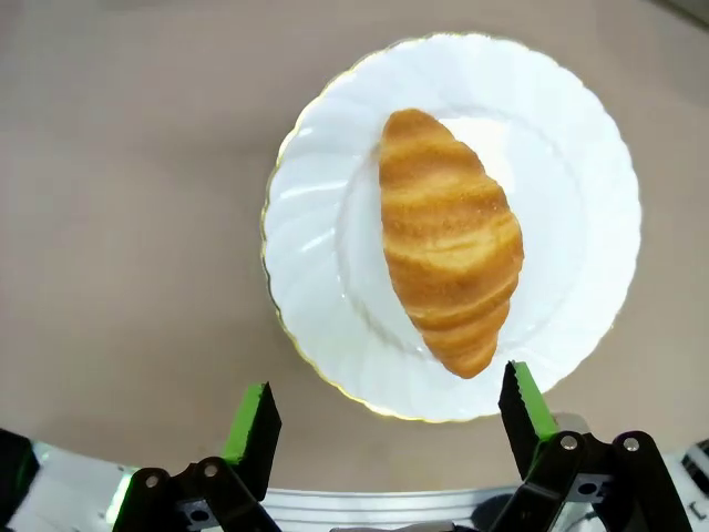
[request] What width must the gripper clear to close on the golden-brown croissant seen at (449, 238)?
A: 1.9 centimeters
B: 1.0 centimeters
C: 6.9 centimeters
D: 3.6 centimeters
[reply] C
